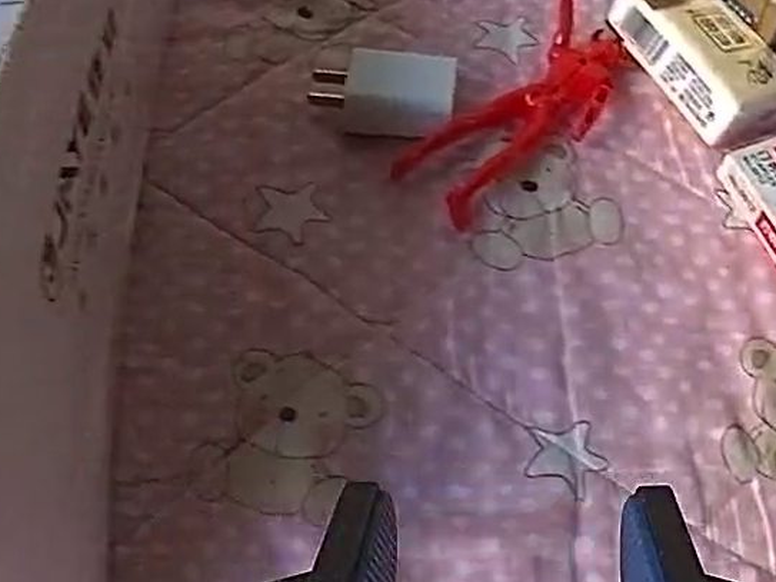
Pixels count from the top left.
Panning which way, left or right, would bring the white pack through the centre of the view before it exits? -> right
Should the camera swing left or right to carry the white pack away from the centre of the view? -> left
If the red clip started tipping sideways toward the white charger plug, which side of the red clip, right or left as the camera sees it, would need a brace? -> left
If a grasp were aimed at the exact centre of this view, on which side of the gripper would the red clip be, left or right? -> right
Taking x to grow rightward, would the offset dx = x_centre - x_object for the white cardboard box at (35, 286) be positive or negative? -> positive
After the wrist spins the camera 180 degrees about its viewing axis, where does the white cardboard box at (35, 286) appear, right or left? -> right
